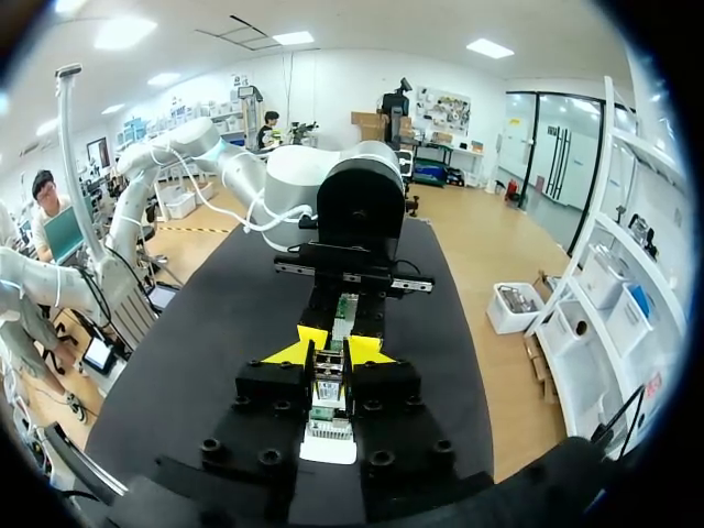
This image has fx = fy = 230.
Operator: Need to know the nearer one: point <210, 259> or point <224, 86>.
Robot: Point <210, 259>
Operator: If I'm looking through this camera, how far away is point <482, 264>?
Robot: 1.87 m
Operator: From where the camera is, is point <375, 86> the more distant one compared to point <205, 156>?
Robot: Yes
